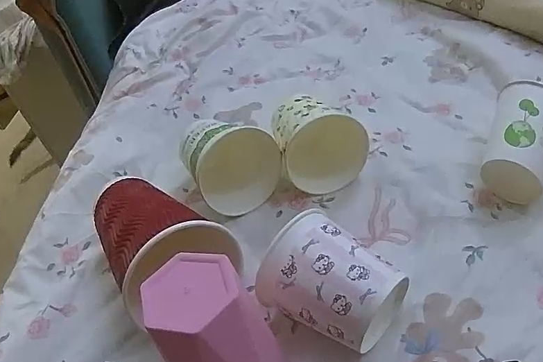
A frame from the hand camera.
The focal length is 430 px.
**Project the centers of the kitten-print cup @ (322, 279) and the pink hexagonal cup @ (214, 339) onto the image's horizontal axis. Which end of the resulting interval, right or left, comes from the kitten-print cup @ (322, 279)?**
right

**When the wrist drifts left in the image from above the kitten-print cup @ (322, 279), is it going away from or toward the pink hexagonal cup @ (214, 339)?**
toward

**A caption banner slides in from one edge of the photo. From which edge, top or bottom, must it come to cover the kitten-print cup @ (322, 279) before the pink hexagonal cup @ (214, 339)?**
top

